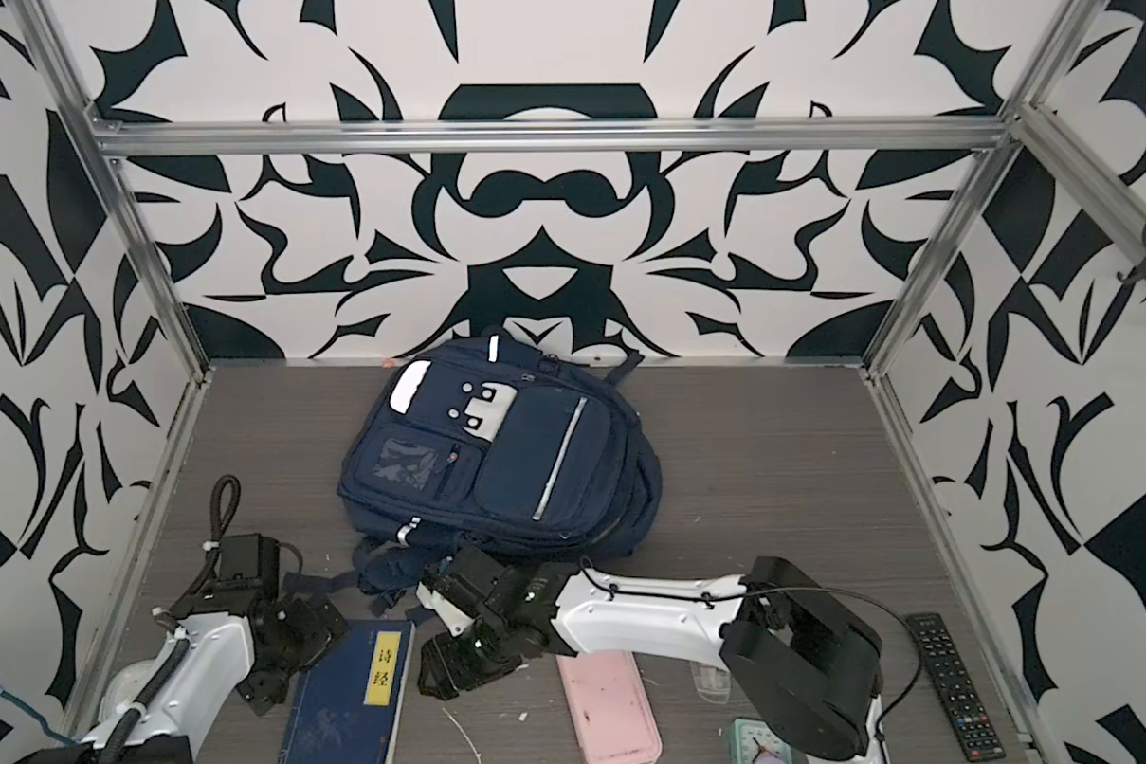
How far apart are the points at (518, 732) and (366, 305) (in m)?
0.704
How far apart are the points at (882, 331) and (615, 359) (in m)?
0.456
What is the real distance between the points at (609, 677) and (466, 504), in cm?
30.0
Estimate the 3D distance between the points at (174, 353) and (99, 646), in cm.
50.2
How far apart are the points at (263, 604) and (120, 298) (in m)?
0.635
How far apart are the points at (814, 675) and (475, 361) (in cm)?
79.2
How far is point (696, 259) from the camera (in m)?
1.152
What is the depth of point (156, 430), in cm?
118.5
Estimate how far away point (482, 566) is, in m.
0.722
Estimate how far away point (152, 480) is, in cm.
115.1
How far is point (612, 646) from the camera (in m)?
0.630
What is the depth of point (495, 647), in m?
0.751
